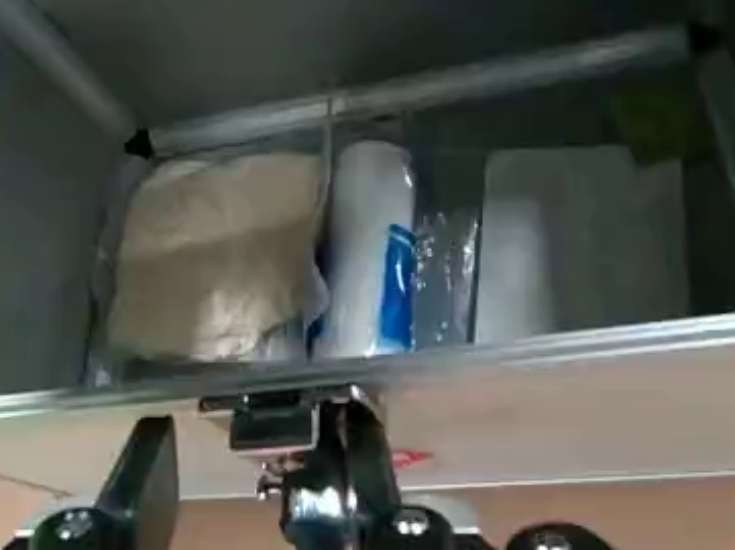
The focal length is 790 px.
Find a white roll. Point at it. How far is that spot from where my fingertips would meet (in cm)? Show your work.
Where the fingertips would meet: pixel (262, 454), depth ≈ 15.6 cm
White roll: pixel (373, 186), depth ≈ 27.6 cm
Ahead = object depth - fingertip depth = 27.6 - 15.6 = 12.0 cm
Right of the fingertips ≈ 3.2 cm
Down from the fingertips ≈ -5.2 cm
Straight-line distance = sqrt(ahead^2 + right^2 + down^2) = sqrt(12.0^2 + 3.2^2 + (-5.2)^2) = 13.5 cm
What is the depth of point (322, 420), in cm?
14.6
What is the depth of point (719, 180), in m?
0.26
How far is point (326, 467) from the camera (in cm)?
14.8
